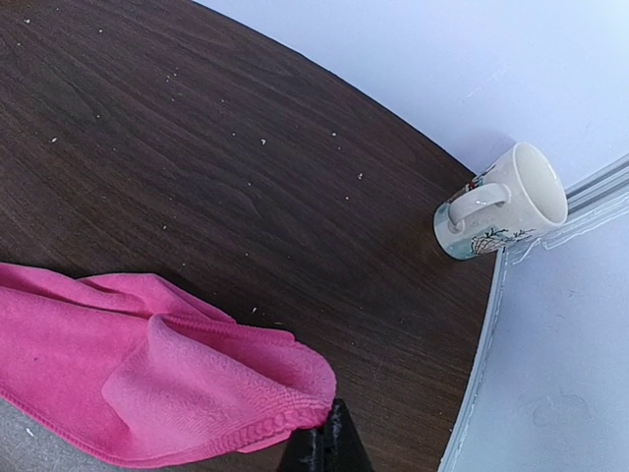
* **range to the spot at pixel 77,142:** 26.3 centimetres.
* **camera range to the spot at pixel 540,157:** 29.5 centimetres.
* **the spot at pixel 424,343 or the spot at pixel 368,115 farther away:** The spot at pixel 368,115.
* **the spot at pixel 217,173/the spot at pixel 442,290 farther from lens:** The spot at pixel 442,290.
